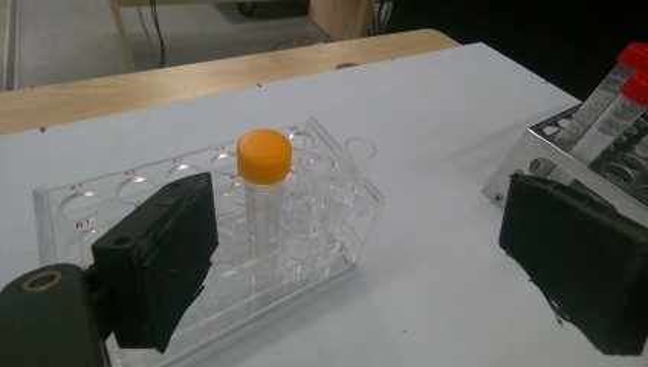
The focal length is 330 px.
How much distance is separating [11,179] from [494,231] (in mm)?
375

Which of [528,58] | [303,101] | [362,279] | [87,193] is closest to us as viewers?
[87,193]

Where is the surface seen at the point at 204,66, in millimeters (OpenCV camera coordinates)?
(-151, -148, 417)

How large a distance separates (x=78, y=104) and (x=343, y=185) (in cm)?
31.4

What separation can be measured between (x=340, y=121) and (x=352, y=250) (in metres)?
0.166

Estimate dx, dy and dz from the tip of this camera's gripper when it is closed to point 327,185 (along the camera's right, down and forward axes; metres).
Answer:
(-0.008, -0.001, 0.075)

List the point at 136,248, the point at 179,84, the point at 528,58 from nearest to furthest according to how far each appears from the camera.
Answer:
1. the point at 136,248
2. the point at 179,84
3. the point at 528,58

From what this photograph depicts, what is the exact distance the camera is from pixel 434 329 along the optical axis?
0.211 meters

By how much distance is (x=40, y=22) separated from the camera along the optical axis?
1755 mm

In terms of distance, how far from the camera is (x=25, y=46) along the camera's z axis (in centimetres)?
158.2

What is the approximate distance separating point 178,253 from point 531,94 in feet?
1.667

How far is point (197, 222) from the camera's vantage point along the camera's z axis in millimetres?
82

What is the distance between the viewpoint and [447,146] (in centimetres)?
34.4

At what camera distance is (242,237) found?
157mm

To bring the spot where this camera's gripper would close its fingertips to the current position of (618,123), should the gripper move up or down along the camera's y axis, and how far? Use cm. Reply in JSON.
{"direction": "up", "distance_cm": 4.1}

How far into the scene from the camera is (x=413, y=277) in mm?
235

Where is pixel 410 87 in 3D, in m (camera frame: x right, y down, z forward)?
(0.108, -0.119, 0.414)

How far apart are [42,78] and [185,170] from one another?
1761 millimetres

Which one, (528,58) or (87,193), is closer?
(87,193)

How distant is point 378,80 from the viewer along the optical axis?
41.4 cm

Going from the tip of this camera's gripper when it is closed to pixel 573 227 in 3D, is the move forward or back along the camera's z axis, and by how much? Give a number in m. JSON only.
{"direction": "back", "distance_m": 0.039}

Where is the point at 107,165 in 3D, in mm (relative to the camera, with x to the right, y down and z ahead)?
(-173, -14, 264)

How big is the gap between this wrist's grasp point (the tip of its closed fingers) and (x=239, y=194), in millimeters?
81

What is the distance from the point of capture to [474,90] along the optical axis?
43.1 centimetres

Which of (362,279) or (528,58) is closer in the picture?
(362,279)

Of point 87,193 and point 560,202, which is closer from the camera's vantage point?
point 560,202

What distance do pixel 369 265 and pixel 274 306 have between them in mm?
72
